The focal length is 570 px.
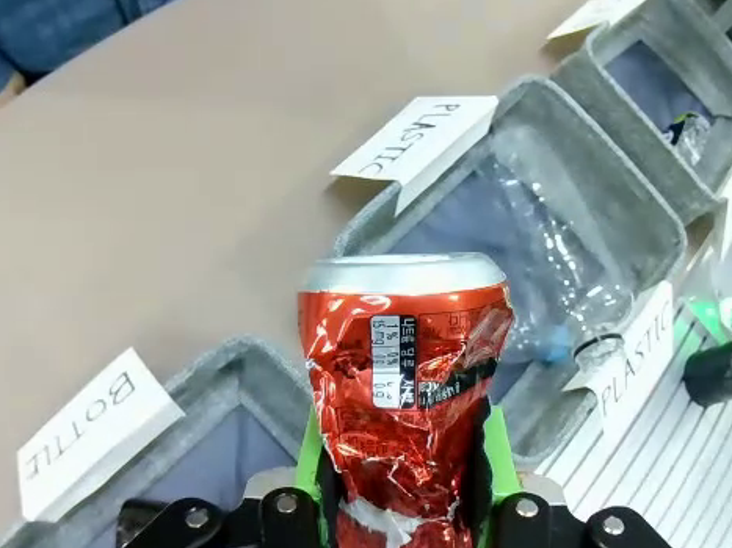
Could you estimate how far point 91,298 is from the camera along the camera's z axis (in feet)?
1.309

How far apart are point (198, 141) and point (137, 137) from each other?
0.055m

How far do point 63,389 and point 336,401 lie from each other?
330mm

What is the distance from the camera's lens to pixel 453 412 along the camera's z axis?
120 millimetres

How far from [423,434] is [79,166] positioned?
42.0 centimetres

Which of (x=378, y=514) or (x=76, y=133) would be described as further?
(x=76, y=133)

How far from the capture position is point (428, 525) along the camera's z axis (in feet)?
0.406

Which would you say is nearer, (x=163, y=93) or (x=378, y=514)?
(x=378, y=514)

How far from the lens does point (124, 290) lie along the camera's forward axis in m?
0.411

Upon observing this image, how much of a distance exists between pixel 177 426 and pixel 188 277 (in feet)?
0.390

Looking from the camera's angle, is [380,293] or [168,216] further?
[168,216]

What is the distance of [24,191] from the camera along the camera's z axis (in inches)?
15.86

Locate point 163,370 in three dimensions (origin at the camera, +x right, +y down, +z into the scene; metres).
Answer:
(-0.150, 0.071, 0.400)

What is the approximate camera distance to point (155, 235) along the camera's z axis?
17.22 inches

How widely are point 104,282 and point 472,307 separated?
14.42 inches

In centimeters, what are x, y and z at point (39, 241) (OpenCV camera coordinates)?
(-25.5, -2.8, 39.6)

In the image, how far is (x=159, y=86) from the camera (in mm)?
487

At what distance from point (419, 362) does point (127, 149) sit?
42.0cm

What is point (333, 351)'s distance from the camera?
119 mm

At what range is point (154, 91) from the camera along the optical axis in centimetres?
48.4

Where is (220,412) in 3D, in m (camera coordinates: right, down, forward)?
(-0.106, 0.100, 0.395)
